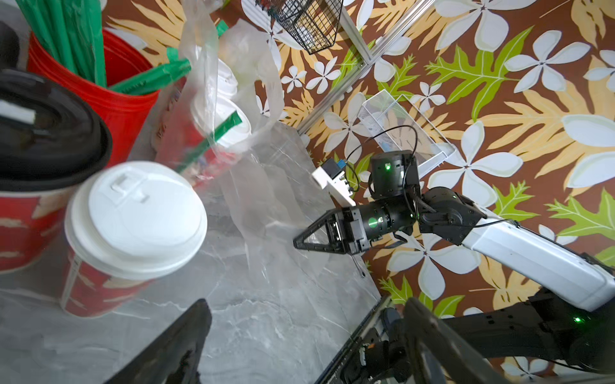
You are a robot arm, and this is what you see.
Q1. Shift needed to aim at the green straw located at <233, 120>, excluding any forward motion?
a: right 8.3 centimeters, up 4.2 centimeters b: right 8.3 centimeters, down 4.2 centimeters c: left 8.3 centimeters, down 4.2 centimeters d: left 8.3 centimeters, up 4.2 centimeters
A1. d

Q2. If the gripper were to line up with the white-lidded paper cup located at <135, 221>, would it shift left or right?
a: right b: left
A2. b

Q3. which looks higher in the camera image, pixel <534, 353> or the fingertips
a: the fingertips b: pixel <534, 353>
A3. a

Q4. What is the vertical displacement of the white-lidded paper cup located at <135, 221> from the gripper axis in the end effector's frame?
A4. up 0.3 centimeters

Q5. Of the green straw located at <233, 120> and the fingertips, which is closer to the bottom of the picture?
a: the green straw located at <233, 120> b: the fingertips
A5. b

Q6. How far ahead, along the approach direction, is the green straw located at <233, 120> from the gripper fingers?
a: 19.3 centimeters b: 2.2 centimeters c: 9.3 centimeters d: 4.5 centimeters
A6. a

